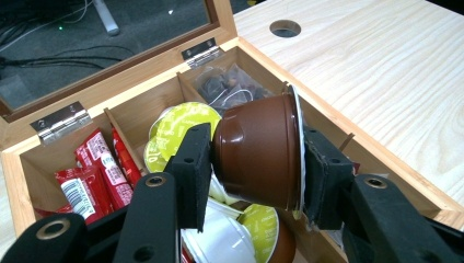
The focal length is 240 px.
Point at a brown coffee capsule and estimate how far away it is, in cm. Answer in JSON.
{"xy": [257, 149], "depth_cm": 8.4}
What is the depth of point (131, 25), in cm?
152.9
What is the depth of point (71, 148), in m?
0.20
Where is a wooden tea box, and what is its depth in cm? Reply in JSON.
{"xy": [33, 164], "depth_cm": 18.6}
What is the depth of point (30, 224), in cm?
14.9
